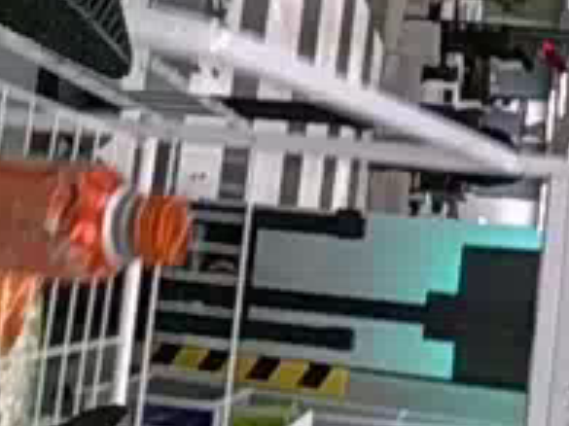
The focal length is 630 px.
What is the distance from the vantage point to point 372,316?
143.3 centimetres

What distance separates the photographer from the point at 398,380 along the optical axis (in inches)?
84.98

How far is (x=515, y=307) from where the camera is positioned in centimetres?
136.2

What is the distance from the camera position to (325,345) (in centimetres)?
174.5

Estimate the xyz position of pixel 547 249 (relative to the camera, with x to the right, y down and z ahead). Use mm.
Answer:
(206, 28, 471)

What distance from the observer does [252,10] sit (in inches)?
128.15

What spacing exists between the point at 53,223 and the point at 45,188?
0.065 feet

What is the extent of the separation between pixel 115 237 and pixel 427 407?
1.973 m

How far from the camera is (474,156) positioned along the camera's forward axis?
0.441 m

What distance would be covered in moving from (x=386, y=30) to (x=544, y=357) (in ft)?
22.123

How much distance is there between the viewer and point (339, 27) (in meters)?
5.004

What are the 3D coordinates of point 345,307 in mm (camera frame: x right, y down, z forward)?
(144, 219, 1448)

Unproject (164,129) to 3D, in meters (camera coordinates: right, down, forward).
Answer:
(-0.098, -0.070, 0.561)

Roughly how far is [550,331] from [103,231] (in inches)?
13.07

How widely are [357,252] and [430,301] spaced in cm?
92.6

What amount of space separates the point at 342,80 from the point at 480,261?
1212 millimetres

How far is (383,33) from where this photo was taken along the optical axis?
6.798 m

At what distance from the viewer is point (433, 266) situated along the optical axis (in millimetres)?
2207
